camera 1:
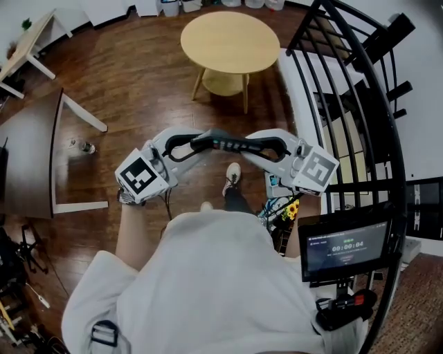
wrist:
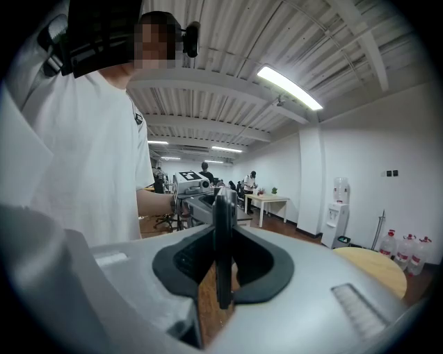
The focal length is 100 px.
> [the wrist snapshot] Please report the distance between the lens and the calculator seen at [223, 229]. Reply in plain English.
The picture puts the calculator seen at [223, 229] at a depth of 0.09 m.
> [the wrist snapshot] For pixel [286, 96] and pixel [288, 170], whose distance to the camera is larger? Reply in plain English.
Measured from the camera, the farther of pixel [286, 96] and pixel [288, 170] is pixel [288, 170].
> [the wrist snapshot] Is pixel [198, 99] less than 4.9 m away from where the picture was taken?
Yep.
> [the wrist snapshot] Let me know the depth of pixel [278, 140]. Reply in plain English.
As far as I can tell, pixel [278, 140] is 2.91 m from the camera.
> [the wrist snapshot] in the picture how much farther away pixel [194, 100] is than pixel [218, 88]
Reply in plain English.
Pixel [194, 100] is farther from the camera than pixel [218, 88] by 0.64 m.
